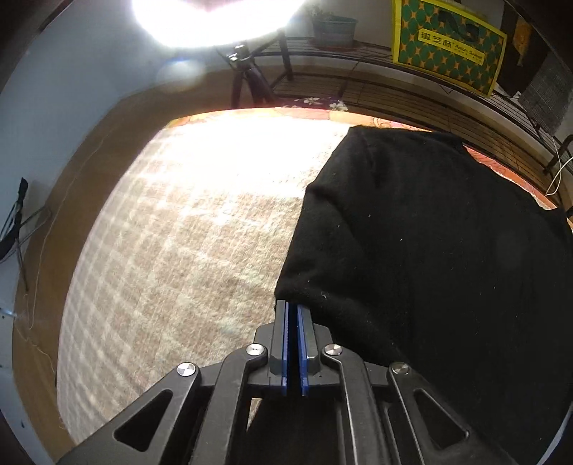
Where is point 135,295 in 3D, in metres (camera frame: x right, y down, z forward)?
(-0.159, 0.047, 0.190)

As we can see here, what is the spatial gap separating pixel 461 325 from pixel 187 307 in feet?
0.709

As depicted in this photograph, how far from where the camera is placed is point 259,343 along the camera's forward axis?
85 mm

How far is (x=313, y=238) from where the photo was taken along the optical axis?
0.140 m

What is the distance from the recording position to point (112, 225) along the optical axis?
239mm

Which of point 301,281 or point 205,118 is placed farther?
point 205,118

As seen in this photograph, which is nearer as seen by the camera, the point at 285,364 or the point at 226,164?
the point at 285,364

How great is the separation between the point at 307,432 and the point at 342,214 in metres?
0.150

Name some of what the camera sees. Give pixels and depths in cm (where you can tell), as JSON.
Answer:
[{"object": "garment", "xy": [447, 250], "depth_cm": 14.2}, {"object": "yellow-green box", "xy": [447, 47]}, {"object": "stand", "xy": [214, 21]}, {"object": "potted plant", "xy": [335, 30]}]

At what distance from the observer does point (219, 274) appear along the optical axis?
0.589 feet

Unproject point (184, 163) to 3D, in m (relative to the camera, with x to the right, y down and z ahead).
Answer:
(-0.132, -0.111, 0.249)

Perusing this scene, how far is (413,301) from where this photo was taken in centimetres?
13.4

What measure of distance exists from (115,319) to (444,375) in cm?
30.9

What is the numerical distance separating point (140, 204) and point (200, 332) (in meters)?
0.190

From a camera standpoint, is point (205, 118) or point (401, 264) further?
point (205, 118)

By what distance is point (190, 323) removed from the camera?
6.50 inches

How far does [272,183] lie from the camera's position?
20.5 cm

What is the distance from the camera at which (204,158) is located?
0.244 meters
